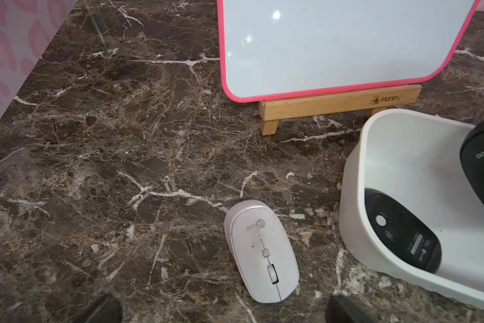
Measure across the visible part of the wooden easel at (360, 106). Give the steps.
Physical span ~ 19.0 cm
Edges: (261, 118), (416, 100)
Apparent span = sqrt((416 - 261)**2 + (118 - 100)**2) = 156 px
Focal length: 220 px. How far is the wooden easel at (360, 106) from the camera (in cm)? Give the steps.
Depth = focal length * physical span / apparent span = 220 * 19.0 / 156 = 26.8 cm
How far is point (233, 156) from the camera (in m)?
0.287
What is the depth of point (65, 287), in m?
0.222
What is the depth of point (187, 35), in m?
0.391
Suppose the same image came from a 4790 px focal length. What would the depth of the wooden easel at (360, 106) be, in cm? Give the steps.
Depth = focal length * physical span / apparent span = 4790 * 19.0 / 156 = 583.4 cm
